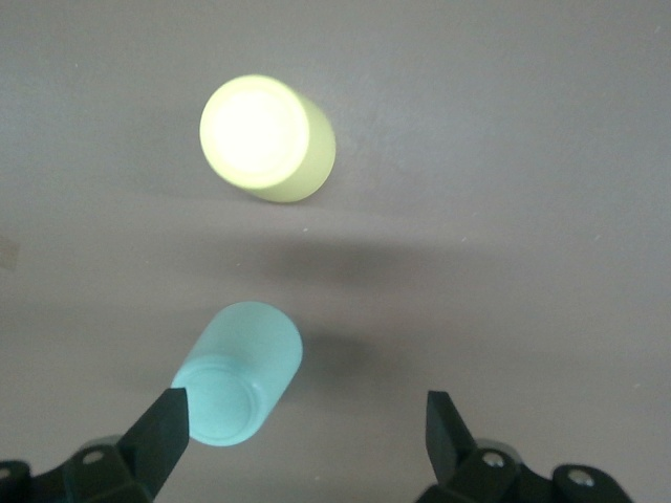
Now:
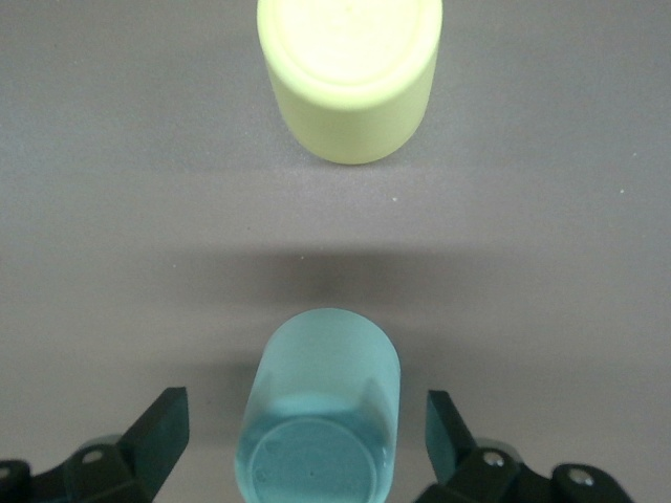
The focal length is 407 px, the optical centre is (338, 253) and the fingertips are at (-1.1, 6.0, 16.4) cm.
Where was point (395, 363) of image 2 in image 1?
[298, 344]
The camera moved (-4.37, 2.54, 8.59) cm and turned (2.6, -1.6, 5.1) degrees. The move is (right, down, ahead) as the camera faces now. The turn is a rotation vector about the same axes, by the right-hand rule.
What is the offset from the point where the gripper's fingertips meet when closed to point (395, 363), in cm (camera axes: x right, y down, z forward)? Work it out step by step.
Same point in image 1: (298, 344)
Lens distortion: small
Corrected for the turn = (298, 344) rotated by (-2.6, 1.6, -5.1) degrees = (318, 366)
Shift in x = 318 - 395 = -77 px
Pixels from centre = 318 - 338 = -20 px
Depth = (focal length * move right - pixels from centre * move ahead) / shift = (407 * (-4.37) - (-20) * 8.59) / (-77) = (-1778.59 - (-171.8)) / (-77) = -1606.79 / (-77) = 20.9 cm
Right of the camera = (x - centre x) * depth / focal length = (395 - 338) * 20.9 / 407 = 2.9 cm
Down from the camera = (y - centre y) * depth / focal length = (363 - 253) * 20.9 / 407 = 5.6 cm
Offset = (right, down, depth) - fingertips = (2.9, 5.6, 20.9) - (-1.1, 6.0, 16.4) = (4.0, -0.4, 4.5) cm
Between the fingers? no
